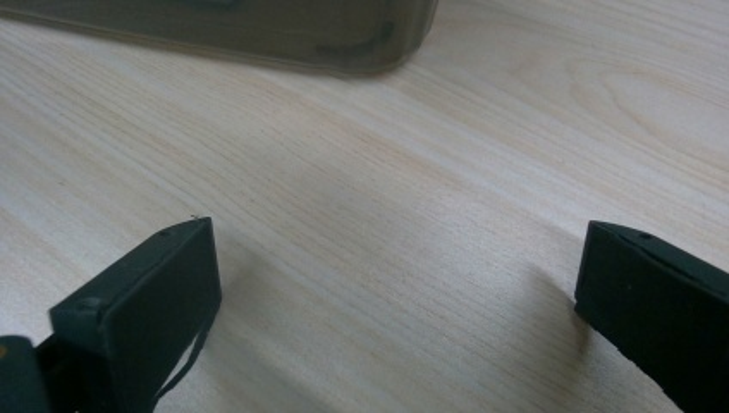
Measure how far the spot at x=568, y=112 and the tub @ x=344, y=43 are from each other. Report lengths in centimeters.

8.4

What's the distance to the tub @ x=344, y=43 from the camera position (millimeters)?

140

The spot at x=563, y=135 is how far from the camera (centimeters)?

12.5

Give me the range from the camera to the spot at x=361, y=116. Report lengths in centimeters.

12.6

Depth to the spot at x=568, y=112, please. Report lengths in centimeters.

12.9

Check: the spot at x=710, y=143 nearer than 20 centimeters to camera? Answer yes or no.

Yes.

